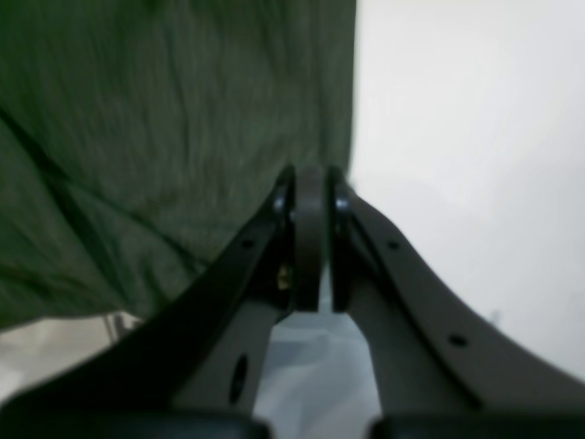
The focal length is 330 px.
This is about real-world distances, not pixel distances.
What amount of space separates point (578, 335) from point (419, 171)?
14.8 centimetres

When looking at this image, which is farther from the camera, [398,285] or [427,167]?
[427,167]

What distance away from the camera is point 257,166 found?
157 millimetres

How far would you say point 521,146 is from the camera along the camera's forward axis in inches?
6.10

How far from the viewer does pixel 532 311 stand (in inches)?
7.15

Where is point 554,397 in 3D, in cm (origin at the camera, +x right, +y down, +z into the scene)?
(3.7, 2.5, 4.4)

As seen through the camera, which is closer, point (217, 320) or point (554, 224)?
point (217, 320)

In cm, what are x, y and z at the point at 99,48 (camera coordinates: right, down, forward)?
(-7.9, -7.1, 14.4)

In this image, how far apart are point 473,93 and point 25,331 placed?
25.2 cm

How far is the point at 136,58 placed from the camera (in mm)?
145

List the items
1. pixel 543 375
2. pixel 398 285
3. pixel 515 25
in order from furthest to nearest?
1. pixel 515 25
2. pixel 398 285
3. pixel 543 375

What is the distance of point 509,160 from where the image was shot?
0.16 meters

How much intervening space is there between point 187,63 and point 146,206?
67mm

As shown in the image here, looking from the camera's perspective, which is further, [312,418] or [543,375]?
[312,418]

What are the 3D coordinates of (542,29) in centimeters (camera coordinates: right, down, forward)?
(11.3, -8.6, 14.1)

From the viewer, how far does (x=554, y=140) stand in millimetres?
154

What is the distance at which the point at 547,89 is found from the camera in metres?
0.15

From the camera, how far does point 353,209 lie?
0.10 metres

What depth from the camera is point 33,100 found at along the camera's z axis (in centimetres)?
15.0

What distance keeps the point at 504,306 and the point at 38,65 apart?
0.26m

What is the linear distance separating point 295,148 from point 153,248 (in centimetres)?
8.4

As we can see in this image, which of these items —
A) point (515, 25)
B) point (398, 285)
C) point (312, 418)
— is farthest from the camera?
point (312, 418)

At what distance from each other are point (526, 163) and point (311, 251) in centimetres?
13.3
